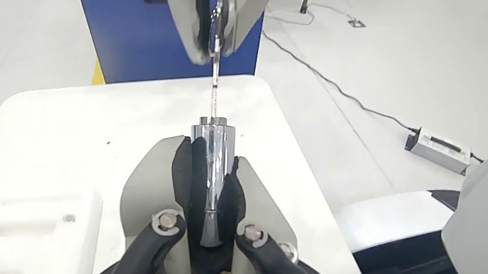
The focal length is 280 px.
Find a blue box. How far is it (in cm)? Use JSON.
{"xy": [133, 33], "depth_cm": 63.1}
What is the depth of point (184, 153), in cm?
11.4
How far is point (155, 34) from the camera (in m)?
0.639
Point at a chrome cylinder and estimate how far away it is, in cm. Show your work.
Position in the image: (218, 135)
Endpoints: (213, 117), (213, 246)
Size in the image = 246 − 117 = 129 px
Real size ≈ 5.3 cm
Distance from the camera = focal length × real size ÷ size in the image = 280 × 5.3 ÷ 129 = 11.5 cm
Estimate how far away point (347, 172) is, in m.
1.279
